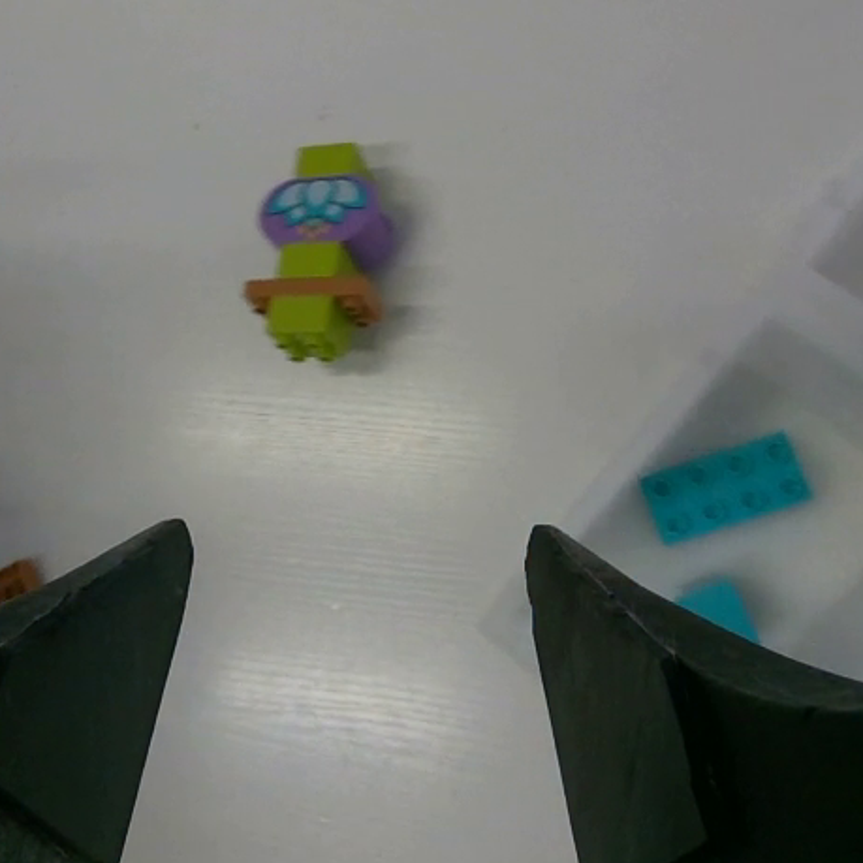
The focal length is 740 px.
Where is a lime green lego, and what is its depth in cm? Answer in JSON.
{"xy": [318, 160], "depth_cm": 37.1}
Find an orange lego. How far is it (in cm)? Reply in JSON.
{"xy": [0, 583], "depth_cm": 44.5}
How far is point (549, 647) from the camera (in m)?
0.127
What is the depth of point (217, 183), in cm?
42.5
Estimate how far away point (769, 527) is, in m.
0.325
